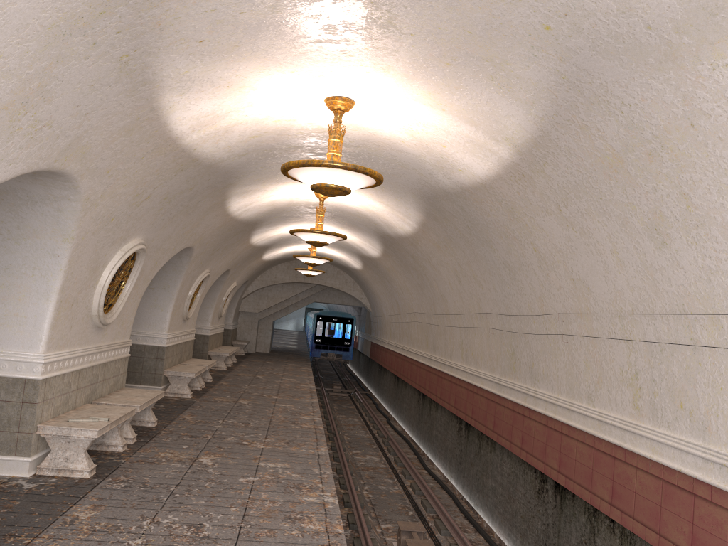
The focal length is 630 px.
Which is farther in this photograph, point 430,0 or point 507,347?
point 507,347

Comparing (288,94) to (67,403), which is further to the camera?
(67,403)

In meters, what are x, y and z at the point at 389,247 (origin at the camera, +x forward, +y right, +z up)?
(14.02, 0.58, 0.56)

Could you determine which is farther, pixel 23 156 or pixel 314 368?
pixel 314 368

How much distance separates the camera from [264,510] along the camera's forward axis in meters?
5.99

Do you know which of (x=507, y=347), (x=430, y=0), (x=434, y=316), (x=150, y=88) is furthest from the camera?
(x=434, y=316)

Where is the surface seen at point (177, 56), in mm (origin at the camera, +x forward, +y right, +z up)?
(4604, -1363, 1581)

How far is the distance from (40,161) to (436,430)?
1048 cm

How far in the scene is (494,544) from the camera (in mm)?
8510

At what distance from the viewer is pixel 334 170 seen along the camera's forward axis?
577 centimetres

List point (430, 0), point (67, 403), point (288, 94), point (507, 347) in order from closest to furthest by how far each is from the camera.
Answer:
point (430, 0) < point (288, 94) < point (67, 403) < point (507, 347)

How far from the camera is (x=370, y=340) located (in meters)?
26.3

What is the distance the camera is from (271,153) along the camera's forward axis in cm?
809

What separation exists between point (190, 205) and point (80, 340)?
2.40 metres

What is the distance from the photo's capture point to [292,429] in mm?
10204

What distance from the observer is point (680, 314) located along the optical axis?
479cm

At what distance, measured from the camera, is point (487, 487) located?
32.0ft

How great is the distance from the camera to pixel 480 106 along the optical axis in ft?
17.6

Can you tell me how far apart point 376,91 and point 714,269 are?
3.21m

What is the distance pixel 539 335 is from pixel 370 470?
20.7 feet

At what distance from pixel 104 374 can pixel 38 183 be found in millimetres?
3789

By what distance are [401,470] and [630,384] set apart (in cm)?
762

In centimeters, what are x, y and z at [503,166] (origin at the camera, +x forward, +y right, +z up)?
(617, 137, 105)
